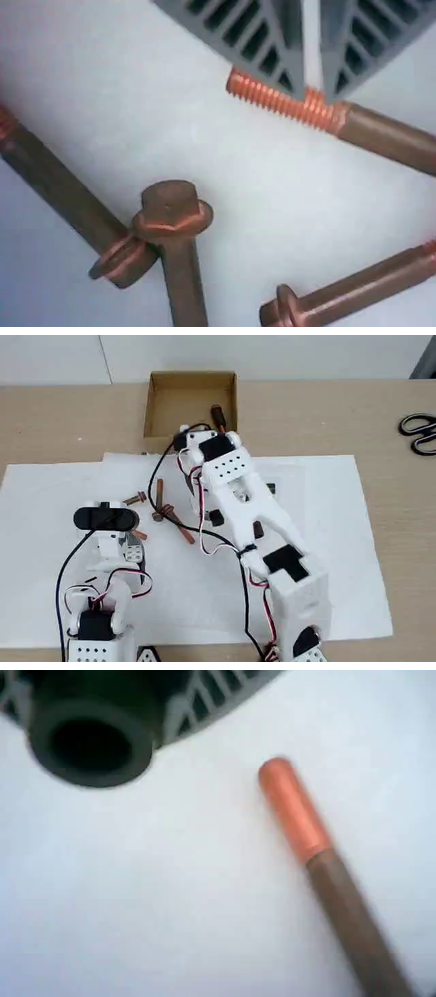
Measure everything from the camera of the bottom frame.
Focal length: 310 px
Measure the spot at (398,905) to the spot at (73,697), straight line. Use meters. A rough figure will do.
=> That's roughly 0.22 meters.
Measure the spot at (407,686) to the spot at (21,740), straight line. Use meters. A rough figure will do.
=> That's roughly 0.19 meters.
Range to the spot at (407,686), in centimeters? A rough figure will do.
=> About 15 centimeters.
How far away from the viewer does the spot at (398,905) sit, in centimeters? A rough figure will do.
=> 21 centimeters, roughly.
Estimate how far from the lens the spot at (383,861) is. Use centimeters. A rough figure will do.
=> That's 19 centimeters.
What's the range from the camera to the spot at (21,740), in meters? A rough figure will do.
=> The camera is 0.15 meters from the spot at (21,740).
